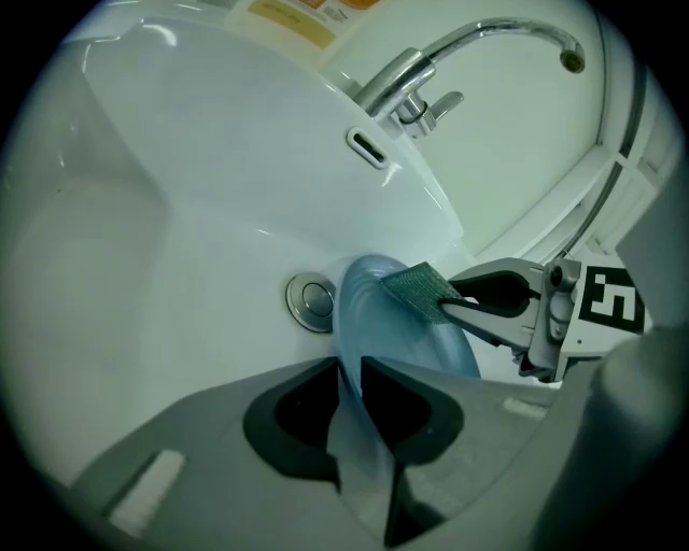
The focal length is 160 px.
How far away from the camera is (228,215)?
111mm

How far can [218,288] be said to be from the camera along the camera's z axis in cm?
8.8

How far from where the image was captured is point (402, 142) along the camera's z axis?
0.625 feet

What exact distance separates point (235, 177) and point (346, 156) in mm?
93

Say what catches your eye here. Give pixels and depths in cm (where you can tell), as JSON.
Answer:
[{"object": "plate", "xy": [401, 343]}, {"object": "drain", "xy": [313, 301], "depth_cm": 13.0}]

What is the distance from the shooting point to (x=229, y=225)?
113 mm

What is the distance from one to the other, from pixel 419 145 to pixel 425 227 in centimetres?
16.7

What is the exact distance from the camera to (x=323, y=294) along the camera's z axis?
141 mm

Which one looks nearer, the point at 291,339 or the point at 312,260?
the point at 291,339

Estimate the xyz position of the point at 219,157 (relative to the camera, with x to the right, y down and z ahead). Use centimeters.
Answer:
(-9.0, -8.5, 8.3)

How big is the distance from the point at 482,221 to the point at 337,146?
60.7 cm

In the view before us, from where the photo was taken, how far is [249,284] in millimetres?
105

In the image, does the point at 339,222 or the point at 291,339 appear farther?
the point at 339,222

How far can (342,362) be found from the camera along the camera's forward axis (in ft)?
0.33

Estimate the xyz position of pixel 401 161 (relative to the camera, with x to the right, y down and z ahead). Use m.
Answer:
(0.059, -0.122, 0.148)

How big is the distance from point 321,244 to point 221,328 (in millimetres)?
119

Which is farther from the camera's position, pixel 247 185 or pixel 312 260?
pixel 312 260

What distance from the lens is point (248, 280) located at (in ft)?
0.35
